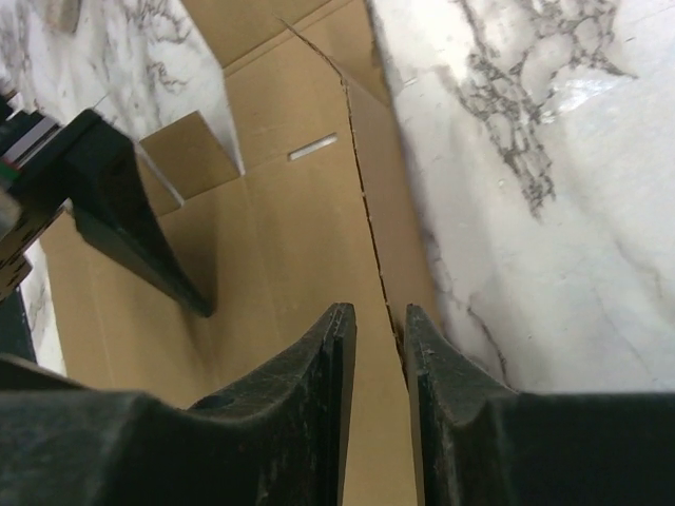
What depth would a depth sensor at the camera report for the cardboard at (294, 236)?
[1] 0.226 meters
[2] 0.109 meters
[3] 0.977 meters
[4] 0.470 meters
[1] 0.226 meters

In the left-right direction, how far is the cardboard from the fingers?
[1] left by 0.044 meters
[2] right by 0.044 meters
[1] left by 0.044 meters

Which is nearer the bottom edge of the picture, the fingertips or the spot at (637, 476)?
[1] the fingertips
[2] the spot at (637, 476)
[2] the spot at (637, 476)

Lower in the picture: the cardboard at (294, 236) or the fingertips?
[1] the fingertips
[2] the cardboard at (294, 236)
[1] the fingertips

